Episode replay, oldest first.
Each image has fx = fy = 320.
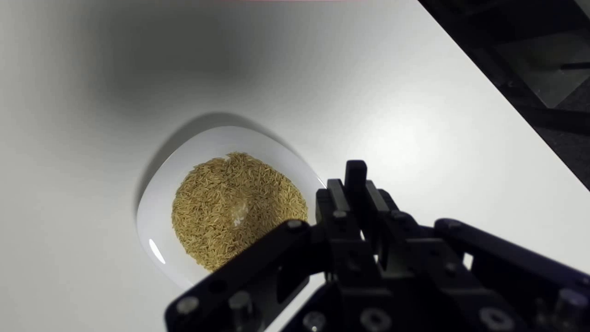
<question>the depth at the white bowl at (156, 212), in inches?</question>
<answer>14.4</answer>
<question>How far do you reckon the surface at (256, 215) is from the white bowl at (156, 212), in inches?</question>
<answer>4.5</answer>
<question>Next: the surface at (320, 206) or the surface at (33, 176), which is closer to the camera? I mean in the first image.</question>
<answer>surface at (320, 206)</answer>
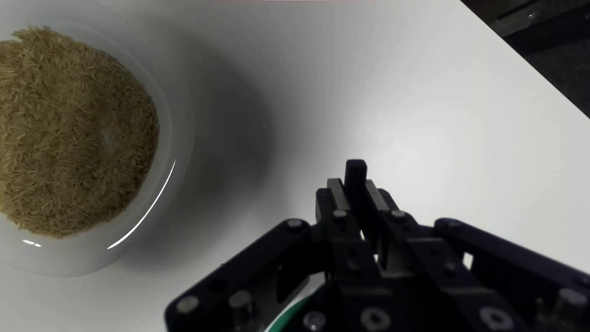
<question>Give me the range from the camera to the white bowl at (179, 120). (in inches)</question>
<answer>10.3</answer>
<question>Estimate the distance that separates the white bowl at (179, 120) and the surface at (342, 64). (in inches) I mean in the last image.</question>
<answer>5.9</answer>
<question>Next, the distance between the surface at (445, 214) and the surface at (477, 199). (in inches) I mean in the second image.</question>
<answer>1.4</answer>
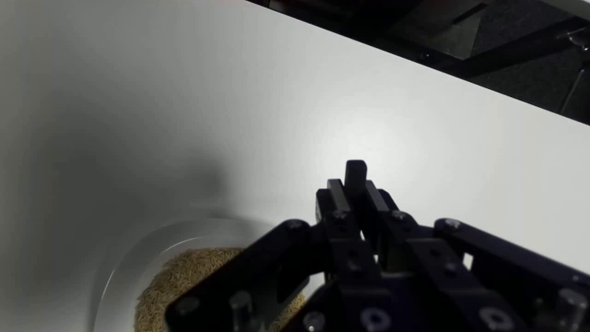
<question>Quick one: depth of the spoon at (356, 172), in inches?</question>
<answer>6.1</answer>
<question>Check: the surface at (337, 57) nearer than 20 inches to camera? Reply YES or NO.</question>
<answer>YES</answer>
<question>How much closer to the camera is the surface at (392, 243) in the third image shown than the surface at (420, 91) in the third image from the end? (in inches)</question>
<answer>9.5</answer>
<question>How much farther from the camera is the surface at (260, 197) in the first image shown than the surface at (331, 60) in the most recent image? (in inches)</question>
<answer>2.2</answer>
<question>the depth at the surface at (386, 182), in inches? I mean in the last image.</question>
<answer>13.1</answer>
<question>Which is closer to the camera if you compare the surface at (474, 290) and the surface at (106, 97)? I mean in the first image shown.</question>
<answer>surface at (474, 290)</answer>
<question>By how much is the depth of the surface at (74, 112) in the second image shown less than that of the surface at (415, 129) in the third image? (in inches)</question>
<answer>2.9</answer>
